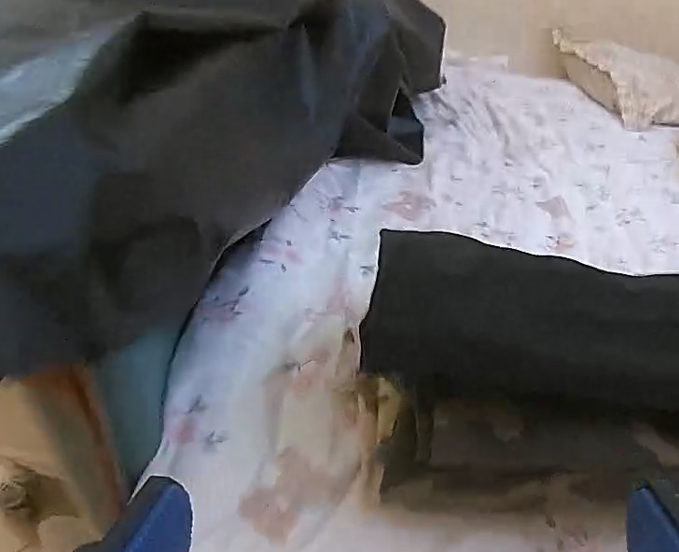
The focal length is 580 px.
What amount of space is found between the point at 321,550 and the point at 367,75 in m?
0.587

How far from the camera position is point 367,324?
30.5 centimetres

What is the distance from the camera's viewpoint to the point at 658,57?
4.059 ft

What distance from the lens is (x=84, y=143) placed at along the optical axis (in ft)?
0.884

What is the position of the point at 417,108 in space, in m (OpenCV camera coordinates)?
(0.136, -0.306, 1.008)

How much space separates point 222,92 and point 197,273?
0.523 feet

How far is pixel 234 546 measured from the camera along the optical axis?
12.34 inches

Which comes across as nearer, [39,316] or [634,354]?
[39,316]

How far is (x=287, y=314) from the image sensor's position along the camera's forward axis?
1.519 feet

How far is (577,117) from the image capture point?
1070mm

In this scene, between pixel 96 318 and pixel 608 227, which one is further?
pixel 608 227

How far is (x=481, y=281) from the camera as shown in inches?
13.32

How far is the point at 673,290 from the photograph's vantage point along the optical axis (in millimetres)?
357

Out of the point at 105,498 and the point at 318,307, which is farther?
the point at 318,307

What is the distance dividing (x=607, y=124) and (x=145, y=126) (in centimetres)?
99.6

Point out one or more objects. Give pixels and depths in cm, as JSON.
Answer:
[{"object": "folded grey garment", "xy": [590, 467], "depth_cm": 29.0}, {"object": "pillow", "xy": [646, 80], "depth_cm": 112.2}, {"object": "black pants", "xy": [576, 337], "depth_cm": 31.2}]

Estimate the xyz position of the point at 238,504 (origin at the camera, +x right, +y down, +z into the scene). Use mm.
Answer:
(-66, 141, 335)

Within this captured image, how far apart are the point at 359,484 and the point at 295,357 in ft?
0.369
